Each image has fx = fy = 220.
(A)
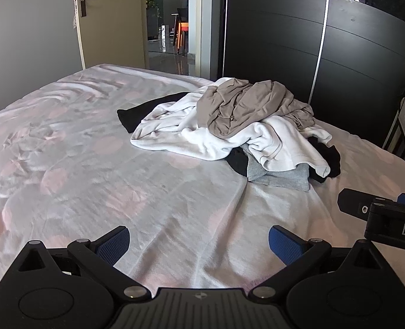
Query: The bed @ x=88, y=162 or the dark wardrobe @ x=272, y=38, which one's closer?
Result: the bed
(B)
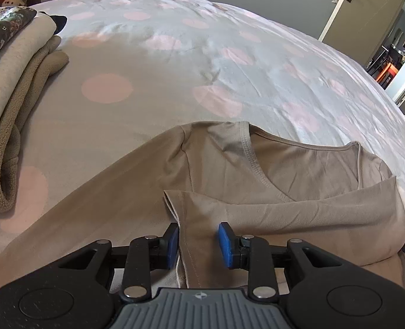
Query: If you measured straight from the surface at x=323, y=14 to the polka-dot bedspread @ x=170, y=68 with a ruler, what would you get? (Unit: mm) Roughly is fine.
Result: about 1749 mm
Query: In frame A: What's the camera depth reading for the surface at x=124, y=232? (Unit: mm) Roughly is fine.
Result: about 128 mm
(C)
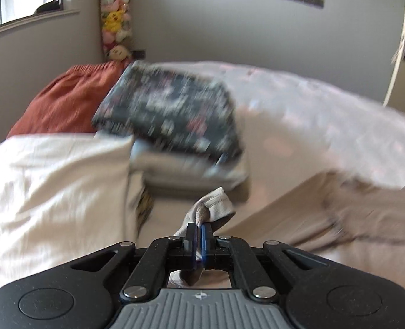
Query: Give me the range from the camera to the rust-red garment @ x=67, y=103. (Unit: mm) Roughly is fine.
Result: about 355 mm
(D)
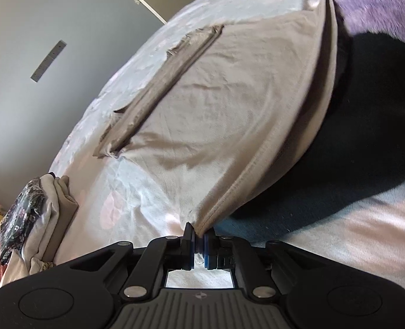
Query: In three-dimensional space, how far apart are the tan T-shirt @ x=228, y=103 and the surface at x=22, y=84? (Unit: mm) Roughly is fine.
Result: about 2071 mm
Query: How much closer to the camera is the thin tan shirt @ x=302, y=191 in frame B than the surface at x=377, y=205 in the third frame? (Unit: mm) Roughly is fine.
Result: 127 mm
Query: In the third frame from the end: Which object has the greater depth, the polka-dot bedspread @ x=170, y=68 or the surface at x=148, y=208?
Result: the polka-dot bedspread @ x=170, y=68
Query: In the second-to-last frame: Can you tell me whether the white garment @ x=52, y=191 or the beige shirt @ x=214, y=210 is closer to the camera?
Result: the beige shirt
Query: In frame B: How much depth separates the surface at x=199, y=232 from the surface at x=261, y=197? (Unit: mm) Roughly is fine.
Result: about 52 mm
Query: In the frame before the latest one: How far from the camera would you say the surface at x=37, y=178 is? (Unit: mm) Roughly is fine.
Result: about 217 mm
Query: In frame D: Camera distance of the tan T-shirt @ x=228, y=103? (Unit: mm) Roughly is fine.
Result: about 282 mm
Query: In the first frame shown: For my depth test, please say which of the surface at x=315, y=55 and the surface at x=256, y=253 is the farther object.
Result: the surface at x=315, y=55
